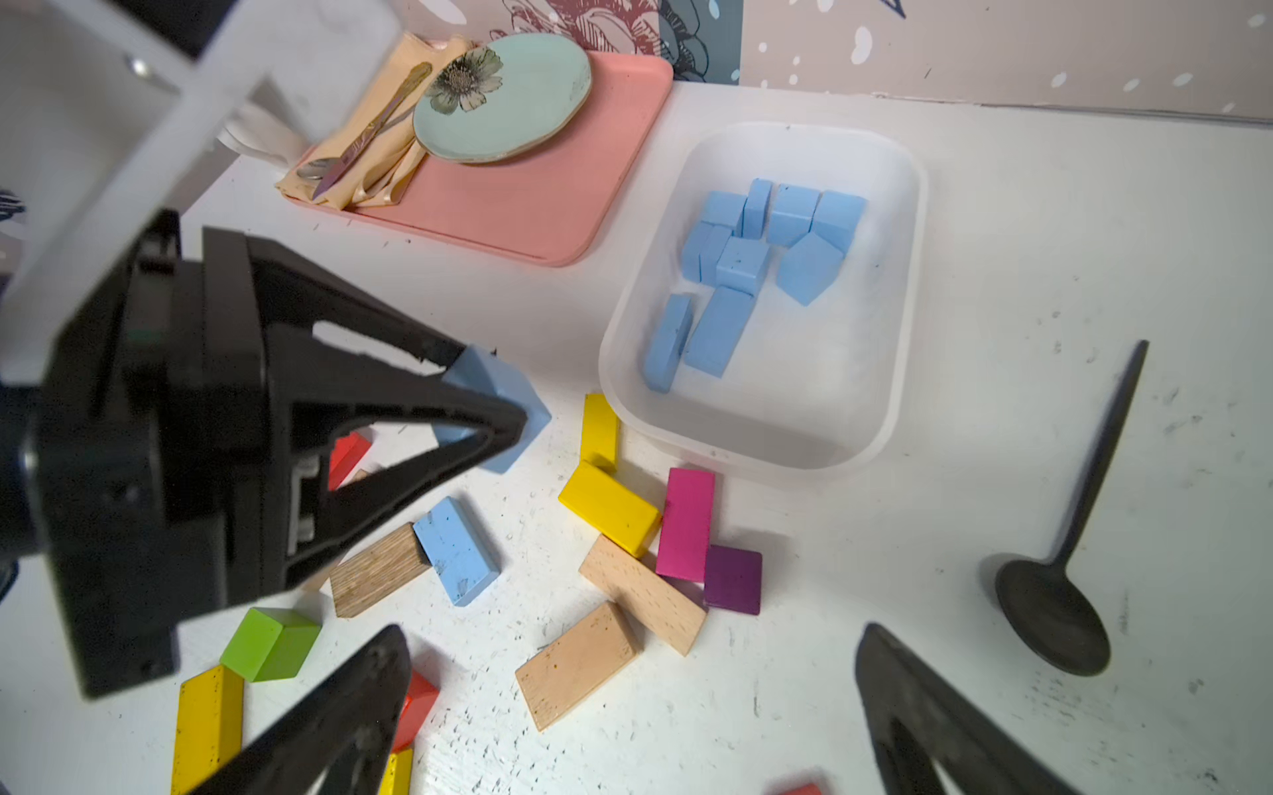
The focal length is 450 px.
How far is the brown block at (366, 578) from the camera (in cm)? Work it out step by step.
True size ≈ 6.2 cm
Edges: (333, 599), (420, 545)
Size in the image = √((420 − 333)² + (599 − 545)²) = 102 px
Distance = focal length × true size ÷ size in the image = 450 × 6.2 ÷ 102 = 27.4 cm
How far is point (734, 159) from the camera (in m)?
0.349
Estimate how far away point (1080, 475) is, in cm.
25.7
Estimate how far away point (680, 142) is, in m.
0.431
